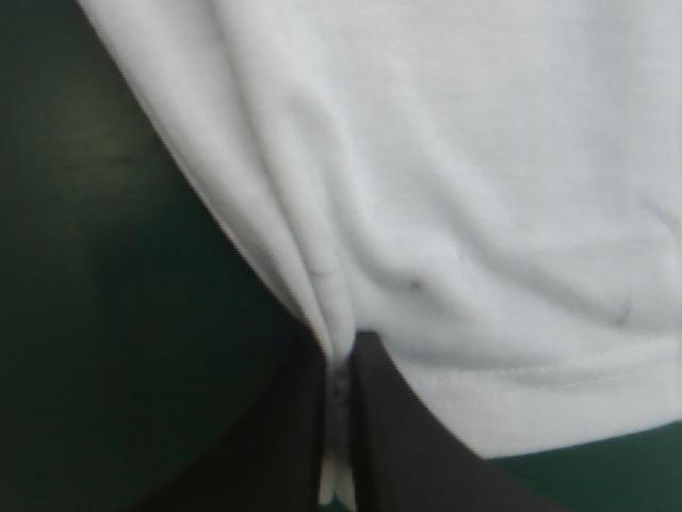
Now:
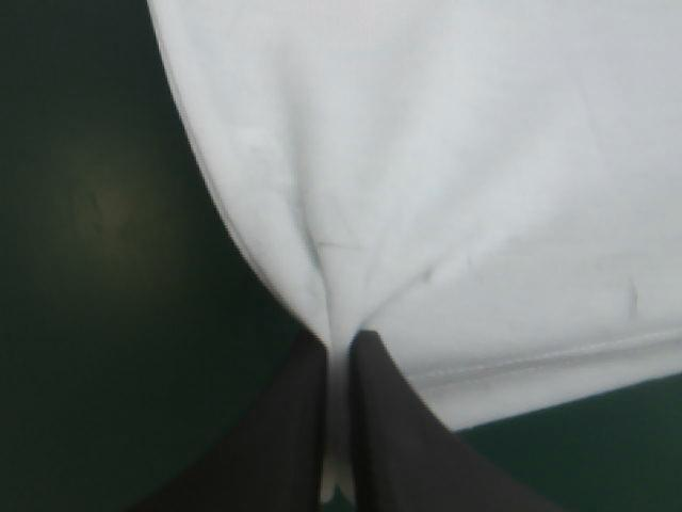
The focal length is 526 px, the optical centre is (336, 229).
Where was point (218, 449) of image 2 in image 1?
on the gripper
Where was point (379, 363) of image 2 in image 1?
on the gripper
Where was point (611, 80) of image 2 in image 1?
out of view
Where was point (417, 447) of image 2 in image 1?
on the gripper
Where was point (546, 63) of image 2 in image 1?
out of view
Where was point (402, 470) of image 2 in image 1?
on the gripper
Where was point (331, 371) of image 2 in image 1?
on the gripper
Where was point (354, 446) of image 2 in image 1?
on the gripper
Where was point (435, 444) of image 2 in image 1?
on the gripper
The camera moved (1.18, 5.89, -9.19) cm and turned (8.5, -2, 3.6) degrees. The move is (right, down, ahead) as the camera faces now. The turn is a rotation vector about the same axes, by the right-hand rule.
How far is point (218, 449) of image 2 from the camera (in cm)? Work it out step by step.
Same point in image 1: it moves with the camera, so can't triangulate
Depth by eye ≈ 7.2 cm
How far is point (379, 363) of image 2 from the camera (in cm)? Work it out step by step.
Same point in image 1: it moves with the camera, so can't triangulate
Depth by eye ≈ 9.9 cm
